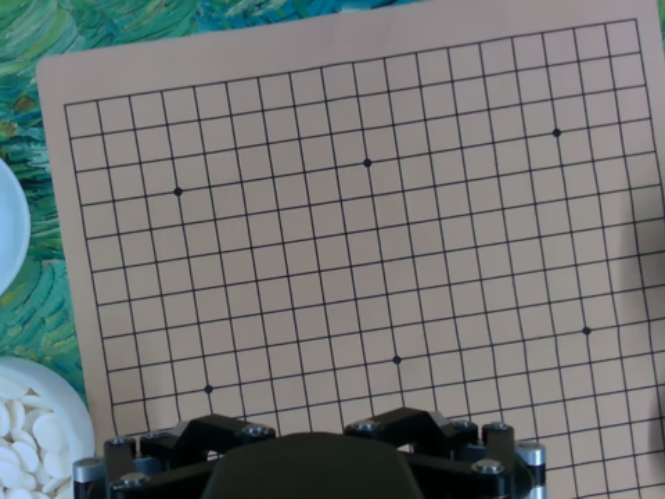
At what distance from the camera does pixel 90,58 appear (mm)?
437 millimetres
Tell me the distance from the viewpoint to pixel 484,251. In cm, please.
45.1 centimetres
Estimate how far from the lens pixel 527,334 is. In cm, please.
45.3 centimetres
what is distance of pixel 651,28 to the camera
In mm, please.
455 millimetres
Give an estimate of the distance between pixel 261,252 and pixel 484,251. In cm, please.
16.0 centimetres
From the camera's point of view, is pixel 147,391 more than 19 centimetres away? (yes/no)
Yes
